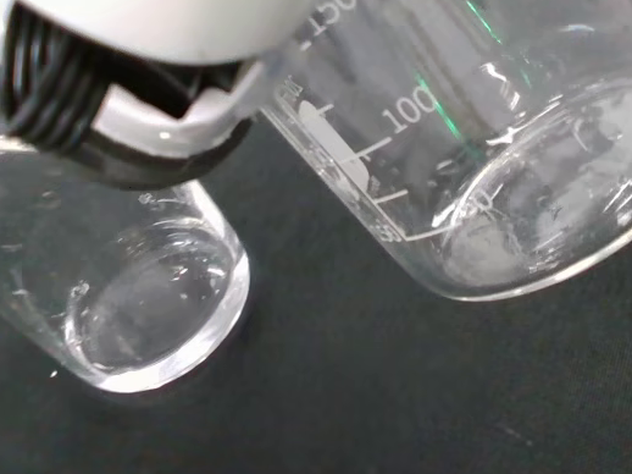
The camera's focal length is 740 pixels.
measured depth of the surface at 593,222:
19.9 centimeters
distance camera to the surface at 620,473:
16.2 centimeters
distance from camera to the surface at 549,296:
19.5 centimeters
farthest of the surface at 341,247 and the surface at 223,182:
the surface at 223,182
distance from camera to the surface at 181,237:
24.8 centimeters
